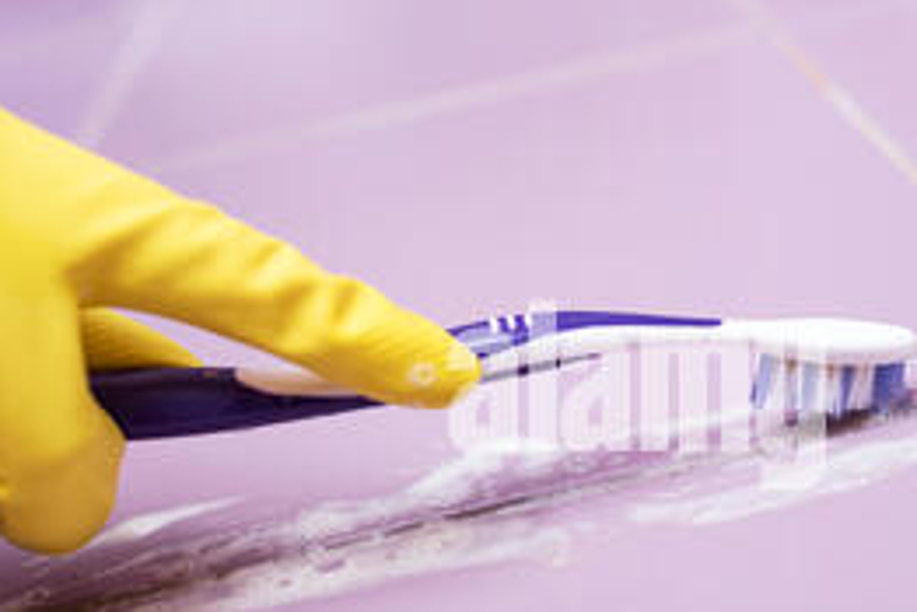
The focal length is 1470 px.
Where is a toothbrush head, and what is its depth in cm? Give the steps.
Position in the image: (827, 368)
Edges: (757, 365), (904, 372)
Span in the image = sqrt((904 - 757)**2 + (372 - 365)**2) = 147 px
Actual span ~ 2.8 cm
Depth = focal length * actual span / span in the image = 1470 * 2.8 / 147 = 28.0 cm
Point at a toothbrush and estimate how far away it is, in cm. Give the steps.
Position in the image: (533, 347)
Edges: (99, 396), (911, 347)
Span in the image = sqrt((911 - 99)**2 + (396 - 347)**2) = 813 px
Actual span ~ 14.5 cm
Depth = focal length * actual span / span in the image = 1470 * 14.5 / 813 = 26.2 cm
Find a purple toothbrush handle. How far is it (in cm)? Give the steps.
Position in the image: (250, 410)
Edges: (110, 410), (712, 319)
Span in the image = sqrt((712 - 110)**2 + (410 - 319)**2) = 609 px
Actual span ~ 10.6 cm
Depth = focal length * actual span / span in the image = 1470 * 10.6 / 609 = 25.6 cm
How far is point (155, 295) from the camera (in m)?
0.24
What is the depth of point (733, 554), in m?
0.26
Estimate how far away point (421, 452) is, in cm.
30.0
